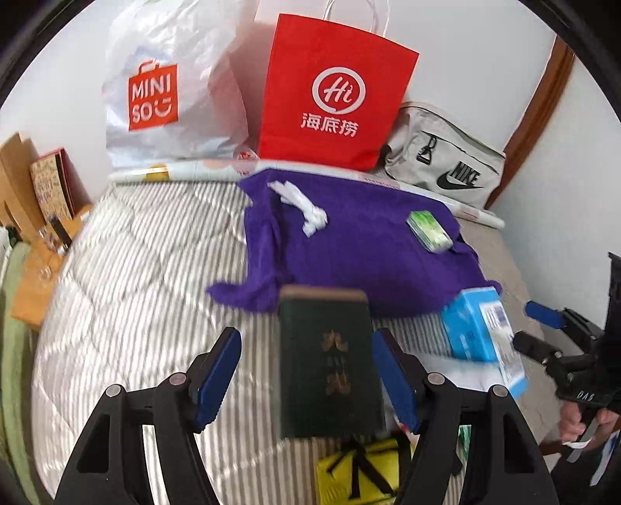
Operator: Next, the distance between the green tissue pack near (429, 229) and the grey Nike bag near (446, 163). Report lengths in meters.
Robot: About 0.178 m apart.
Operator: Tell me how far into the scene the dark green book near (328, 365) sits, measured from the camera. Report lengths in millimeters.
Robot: Depth: 159 mm.
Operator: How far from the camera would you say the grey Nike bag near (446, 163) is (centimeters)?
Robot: Its depth is about 38.6 cm.
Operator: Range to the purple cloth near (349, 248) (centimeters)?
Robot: The purple cloth near (349, 248) sits about 31.0 cm away.
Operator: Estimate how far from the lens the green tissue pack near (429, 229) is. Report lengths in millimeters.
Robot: 339 mm.
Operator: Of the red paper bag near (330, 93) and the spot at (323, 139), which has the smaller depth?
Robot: The red paper bag near (330, 93), it seems.
